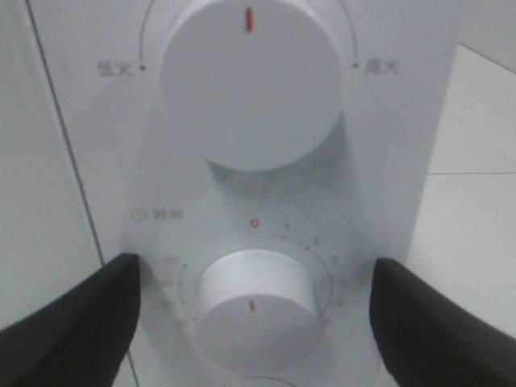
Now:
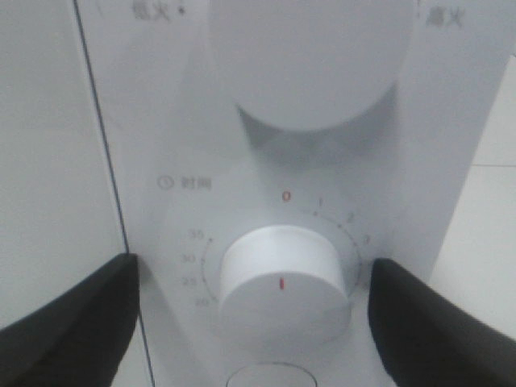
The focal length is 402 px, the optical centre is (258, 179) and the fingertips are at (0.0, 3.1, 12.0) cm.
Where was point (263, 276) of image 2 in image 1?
[234, 300]
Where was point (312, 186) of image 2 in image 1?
[277, 214]
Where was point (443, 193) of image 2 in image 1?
[403, 213]
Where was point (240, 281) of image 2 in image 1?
[213, 305]
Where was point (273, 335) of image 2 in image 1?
[249, 354]
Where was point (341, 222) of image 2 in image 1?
[308, 245]
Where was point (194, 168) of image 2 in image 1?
[165, 201]
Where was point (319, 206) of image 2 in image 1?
[286, 231]
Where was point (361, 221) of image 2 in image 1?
[327, 243]
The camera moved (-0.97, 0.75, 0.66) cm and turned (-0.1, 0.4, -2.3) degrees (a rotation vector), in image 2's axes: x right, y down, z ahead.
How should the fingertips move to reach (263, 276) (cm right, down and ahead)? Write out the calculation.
In image 1: (234, 300)
Lens distortion: small
Without the rotation = (234, 300) rotated by (0.1, -0.4, 2.3) degrees = (226, 298)
Shift in x = 226 - 263 = -37 px
Pixels from centre = 226 - 258 = -32 px
Depth = (focal length * move right - pixels from centre * move ahead) / shift = (402 * (-0.97) - (-32) * 0.66) / (-37) = (-389.94 - (-21.12)) / (-37) = -368.82 / (-37) = 10.0 cm
Right of the camera = (x - centre x) * depth / focal length = (263 - 258) * 10.0 / 402 = 0.1 cm
Down from the camera = (y - centre y) * depth / focal length = (276 - 179) * 10.0 / 402 = 2.4 cm
From the fingertips = (right, down, depth) - fingertips = (0.1, 2.4, 10.0) - (0.0, 3.1, 12.0) = (0.1, -0.7, -2.0) cm
Would closing now pinch that exact spot? maybe
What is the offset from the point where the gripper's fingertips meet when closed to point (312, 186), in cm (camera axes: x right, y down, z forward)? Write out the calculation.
In image 1: (277, 214)
Lens distortion: small
Without the rotation = (277, 214) rotated by (0.1, -0.4, 2.3) degrees = (273, 214)
Shift in x = 273 - 312 = -39 px
Pixels from centre = 273 - 258 = 15 px
Depth = (focal length * move right - pixels from centre * move ahead) / shift = (402 * (-0.97) - 15 * 0.66) / (-39) = (-389.94 - 9.9) / (-39) = -399.84 / (-39) = 10.3 cm
Right of the camera = (x - centre x) * depth / focal length = (312 - 258) * 10.3 / 402 = 1.4 cm
Down from the camera = (y - centre y) * depth / focal length = (186 - 179) * 10.3 / 402 = 0.2 cm
From the fingertips = (right, down, depth) - fingertips = (1.4, 0.2, 10.3) - (0.0, 3.1, 12.0) = (1.4, -2.9, -1.7) cm
Would closing now pinch that exact spot? no
